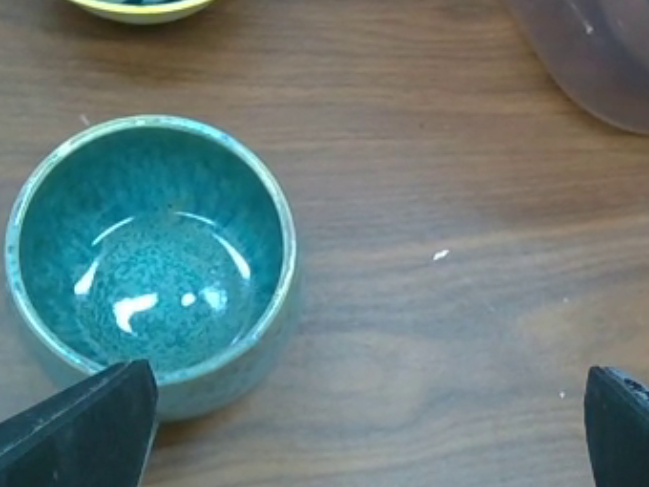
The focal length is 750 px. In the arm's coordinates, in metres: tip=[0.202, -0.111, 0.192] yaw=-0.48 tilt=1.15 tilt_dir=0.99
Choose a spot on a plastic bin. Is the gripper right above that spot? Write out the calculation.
Plastic bin: at (621, 44)
Spot straight below the gripper: (284, 439)
Error right in the image ≈ 0.145 m
Error up in the image ≈ 0.183 m
Image right, in the arm's axes = (cos(yaw), sin(yaw)) = (cos(-0.48), sin(-0.48)) = (0.887, -0.462)
Image up, in the arm's axes = (-sin(yaw), cos(yaw)) = (0.462, 0.887)
Move = error right × image right + error up × image up = 0.145 × (0.887, -0.462) + 0.183 × (0.462, 0.887) = (0.213, 0.095) m
Goal = tip + move = (0.202, -0.111) + (0.213, 0.095) = (0.415, -0.016) m
Length of the move = √(0.213² + 0.095²) = 0.233 m
Lined up (within 0.02 m)? 0.233 ≥ 0.02, so no
